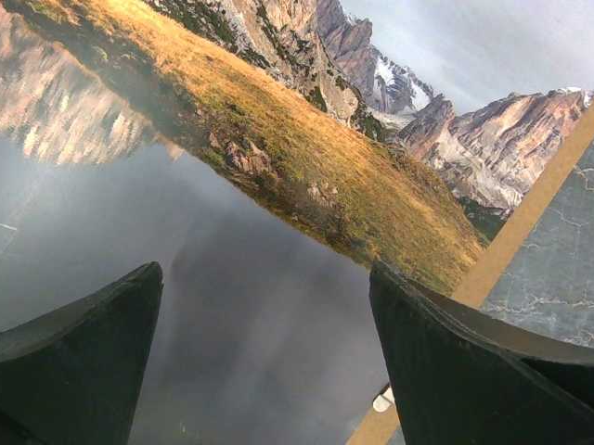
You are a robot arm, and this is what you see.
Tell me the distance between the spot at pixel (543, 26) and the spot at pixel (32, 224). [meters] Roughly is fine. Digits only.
0.22
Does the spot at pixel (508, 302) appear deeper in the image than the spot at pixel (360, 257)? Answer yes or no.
yes
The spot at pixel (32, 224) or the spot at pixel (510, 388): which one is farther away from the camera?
spot at pixel (32, 224)
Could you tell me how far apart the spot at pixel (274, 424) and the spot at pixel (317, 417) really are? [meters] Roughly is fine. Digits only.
0.02
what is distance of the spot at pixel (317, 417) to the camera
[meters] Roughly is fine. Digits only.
0.18
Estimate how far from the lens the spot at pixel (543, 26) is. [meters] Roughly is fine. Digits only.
0.17
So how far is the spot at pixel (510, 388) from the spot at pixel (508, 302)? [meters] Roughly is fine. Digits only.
0.16
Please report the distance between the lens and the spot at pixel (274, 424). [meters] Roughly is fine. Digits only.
0.17
